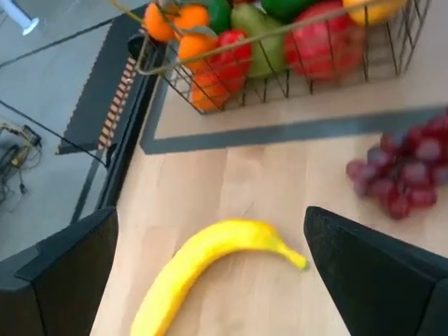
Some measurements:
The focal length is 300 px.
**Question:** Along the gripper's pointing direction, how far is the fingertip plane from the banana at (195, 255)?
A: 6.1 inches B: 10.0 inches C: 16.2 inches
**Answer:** A

